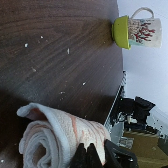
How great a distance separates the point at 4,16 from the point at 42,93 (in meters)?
0.08

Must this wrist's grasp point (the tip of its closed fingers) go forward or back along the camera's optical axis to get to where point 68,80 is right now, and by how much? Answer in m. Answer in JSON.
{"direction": "forward", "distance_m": 0.069}

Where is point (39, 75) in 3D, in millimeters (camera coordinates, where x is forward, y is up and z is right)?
(115, 9, -45)

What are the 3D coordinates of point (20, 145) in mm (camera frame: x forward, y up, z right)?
(91, -58, -61)

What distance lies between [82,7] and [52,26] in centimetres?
8.8

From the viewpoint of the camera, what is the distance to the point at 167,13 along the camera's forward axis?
365mm

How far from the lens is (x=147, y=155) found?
6.884 feet

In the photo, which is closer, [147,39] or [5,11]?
[5,11]

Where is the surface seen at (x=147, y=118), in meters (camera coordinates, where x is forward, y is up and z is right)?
(0.366, -0.123, 0.228)

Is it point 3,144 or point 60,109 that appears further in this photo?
point 60,109

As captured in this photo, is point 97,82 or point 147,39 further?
point 147,39

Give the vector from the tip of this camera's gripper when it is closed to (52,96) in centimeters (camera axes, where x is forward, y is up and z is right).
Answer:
(4.4, 4.1, -3.9)

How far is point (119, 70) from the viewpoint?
46.1 cm

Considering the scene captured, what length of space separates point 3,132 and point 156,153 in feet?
10.01

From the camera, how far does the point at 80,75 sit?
7.44 inches

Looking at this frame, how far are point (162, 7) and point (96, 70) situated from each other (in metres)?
0.46

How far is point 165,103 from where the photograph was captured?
587 mm

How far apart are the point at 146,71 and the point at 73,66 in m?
0.52

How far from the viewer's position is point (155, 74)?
1.770 ft

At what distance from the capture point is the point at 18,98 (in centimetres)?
9.4

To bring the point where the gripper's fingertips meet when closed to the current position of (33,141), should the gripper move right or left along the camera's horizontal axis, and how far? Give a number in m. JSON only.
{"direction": "left", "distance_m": 0.043}

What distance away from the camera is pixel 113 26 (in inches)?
12.46

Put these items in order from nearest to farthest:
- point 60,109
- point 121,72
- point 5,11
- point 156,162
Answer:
point 5,11
point 60,109
point 121,72
point 156,162

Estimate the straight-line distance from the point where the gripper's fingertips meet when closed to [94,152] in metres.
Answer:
0.02

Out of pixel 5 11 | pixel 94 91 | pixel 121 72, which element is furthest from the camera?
pixel 121 72

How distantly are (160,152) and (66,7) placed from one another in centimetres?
309.2

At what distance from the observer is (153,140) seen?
7.311 ft
